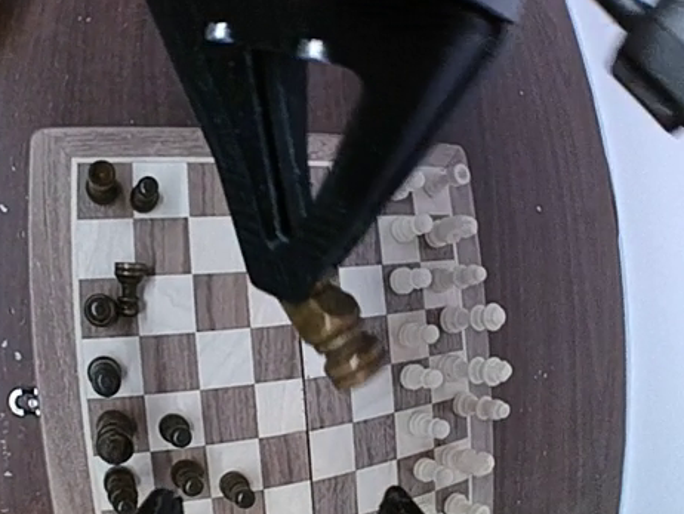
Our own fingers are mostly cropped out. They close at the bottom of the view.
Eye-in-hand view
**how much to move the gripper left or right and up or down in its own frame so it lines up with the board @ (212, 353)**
Left 3.3 cm / down 7.1 cm

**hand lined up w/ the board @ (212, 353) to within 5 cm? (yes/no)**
No

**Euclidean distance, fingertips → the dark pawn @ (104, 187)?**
18.1 cm

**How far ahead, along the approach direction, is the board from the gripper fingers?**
15.2 cm

